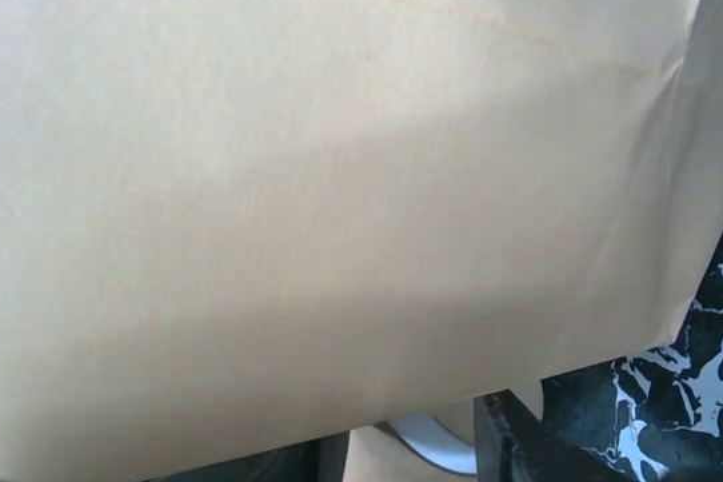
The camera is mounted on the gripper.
**Say whether the arm needs to shift left or right to align with the paper bag seen at 266,218. Format: JSON**
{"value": "left"}

**Let me know the depth of the paper bag seen at 266,218. Report lengths in meters. Format: JSON**
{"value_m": 0.080}

